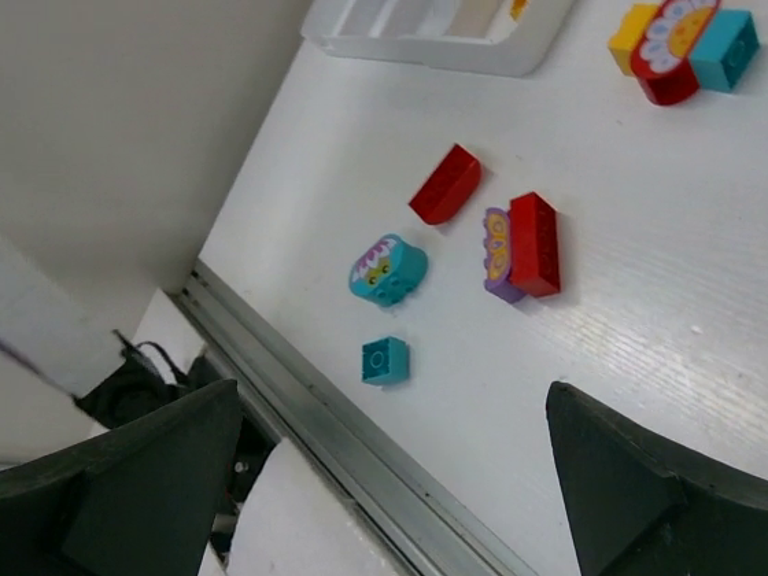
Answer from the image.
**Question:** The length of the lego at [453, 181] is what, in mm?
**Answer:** I'd put the lego at [453, 181] at 62 mm.

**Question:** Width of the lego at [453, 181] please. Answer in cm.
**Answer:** About 3.6 cm, judging by the image.

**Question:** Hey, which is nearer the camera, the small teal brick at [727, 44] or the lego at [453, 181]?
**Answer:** The small teal brick is nearer the lens.

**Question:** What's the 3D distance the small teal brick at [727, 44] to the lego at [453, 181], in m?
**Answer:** The distance is about 0.197 m.

